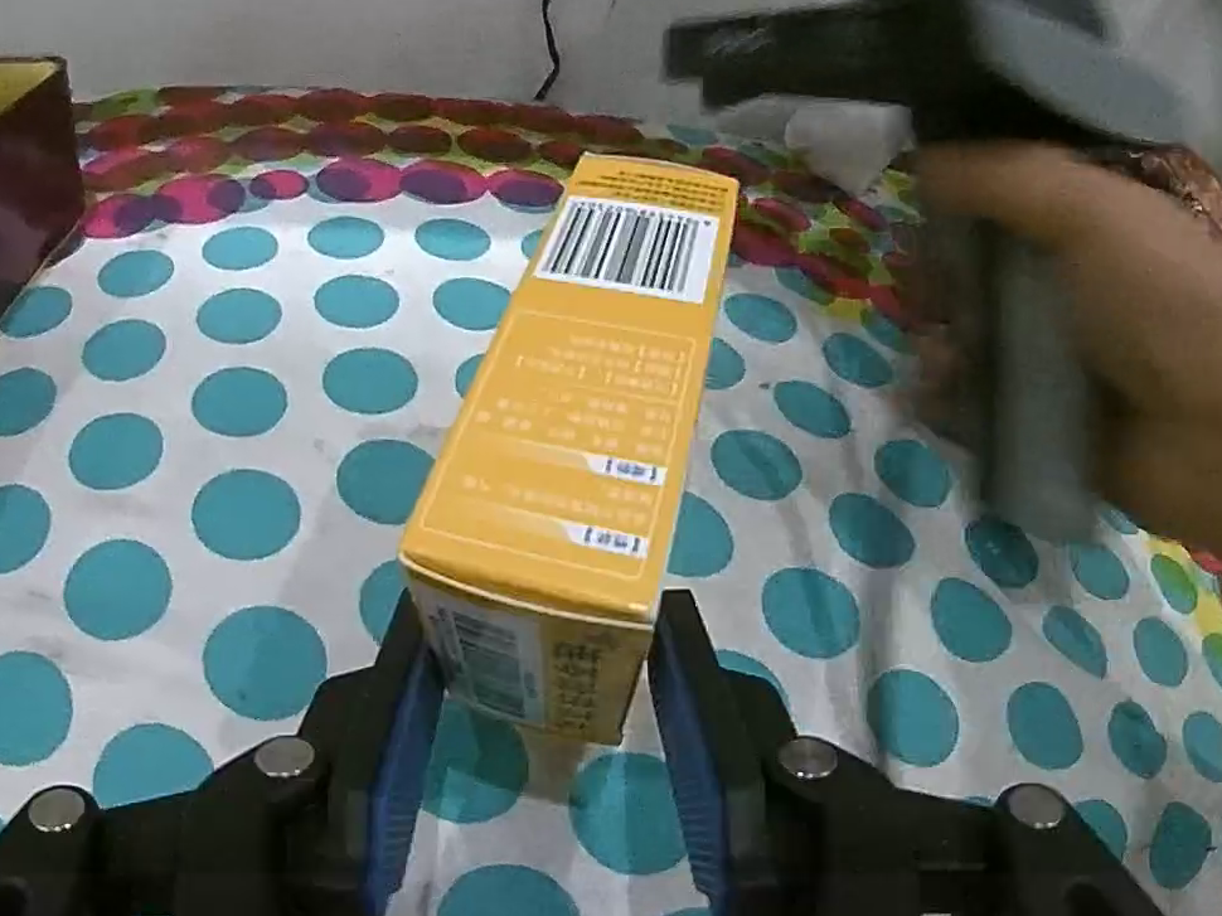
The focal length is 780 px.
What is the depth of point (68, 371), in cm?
17.9
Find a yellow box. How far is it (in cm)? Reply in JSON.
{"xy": [581, 439], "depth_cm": 9.2}
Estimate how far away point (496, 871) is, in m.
0.116
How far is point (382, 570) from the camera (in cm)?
15.7
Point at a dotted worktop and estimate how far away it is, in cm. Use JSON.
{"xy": [154, 542], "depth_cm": 15.0}
